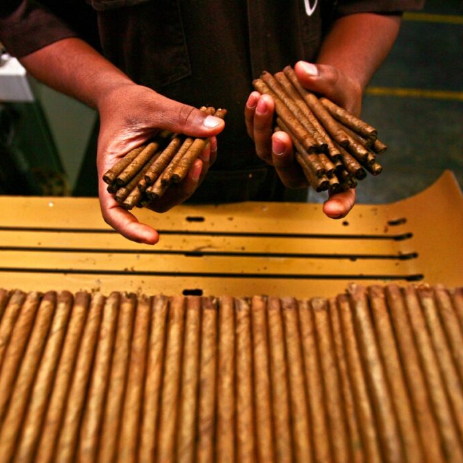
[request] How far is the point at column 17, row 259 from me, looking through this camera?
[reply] 21.3 inches
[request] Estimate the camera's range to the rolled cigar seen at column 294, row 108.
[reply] 18.4 inches
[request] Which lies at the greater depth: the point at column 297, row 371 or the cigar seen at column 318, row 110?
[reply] the cigar seen at column 318, row 110
